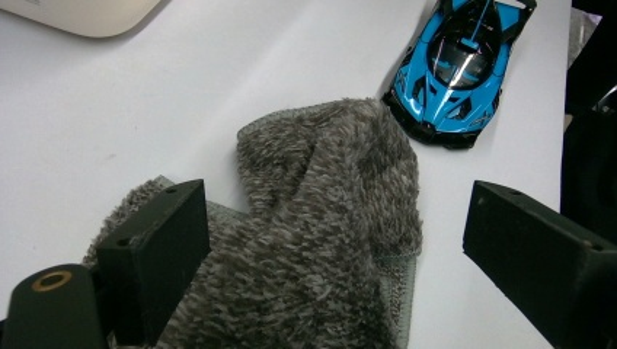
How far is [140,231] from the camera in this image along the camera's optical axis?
65 millimetres

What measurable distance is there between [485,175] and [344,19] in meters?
0.159

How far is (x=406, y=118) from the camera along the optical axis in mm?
200

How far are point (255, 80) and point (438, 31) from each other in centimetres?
13.3

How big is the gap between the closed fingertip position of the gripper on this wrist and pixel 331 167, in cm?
1.0

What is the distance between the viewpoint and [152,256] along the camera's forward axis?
6.5 cm

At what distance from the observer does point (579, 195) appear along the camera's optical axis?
0.276 metres

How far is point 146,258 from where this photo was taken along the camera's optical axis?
6.3 cm

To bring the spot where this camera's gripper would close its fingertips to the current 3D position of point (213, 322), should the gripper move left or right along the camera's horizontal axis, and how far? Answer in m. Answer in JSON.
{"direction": "left", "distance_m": 0.037}

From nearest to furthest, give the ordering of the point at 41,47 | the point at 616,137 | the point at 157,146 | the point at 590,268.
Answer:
the point at 590,268 → the point at 157,146 → the point at 41,47 → the point at 616,137

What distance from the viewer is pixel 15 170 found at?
0.552 feet

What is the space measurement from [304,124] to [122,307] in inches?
4.65

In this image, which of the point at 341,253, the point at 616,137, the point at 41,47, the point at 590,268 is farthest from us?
the point at 616,137

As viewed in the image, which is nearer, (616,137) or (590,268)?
(590,268)

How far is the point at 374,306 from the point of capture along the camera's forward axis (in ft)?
0.351

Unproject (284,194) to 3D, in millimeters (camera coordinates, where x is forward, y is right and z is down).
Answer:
(138, -11, 8)

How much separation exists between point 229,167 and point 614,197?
310 millimetres

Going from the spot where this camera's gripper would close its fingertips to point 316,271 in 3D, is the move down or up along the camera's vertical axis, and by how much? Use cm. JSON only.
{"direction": "down", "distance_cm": 2.2}

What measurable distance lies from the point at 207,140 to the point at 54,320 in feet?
0.485

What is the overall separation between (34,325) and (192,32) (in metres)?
0.223

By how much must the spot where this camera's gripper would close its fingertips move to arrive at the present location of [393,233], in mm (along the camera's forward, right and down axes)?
(36, 31, 20)

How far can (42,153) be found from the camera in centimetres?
17.4

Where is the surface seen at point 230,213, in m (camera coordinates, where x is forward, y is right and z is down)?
(0.161, -0.040, 0.019)

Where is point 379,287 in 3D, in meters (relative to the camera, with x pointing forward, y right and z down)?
(0.114, 0.025, 0.041)

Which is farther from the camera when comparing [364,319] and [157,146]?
[157,146]

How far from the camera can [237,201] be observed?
17.4cm

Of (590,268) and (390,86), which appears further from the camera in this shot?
(390,86)
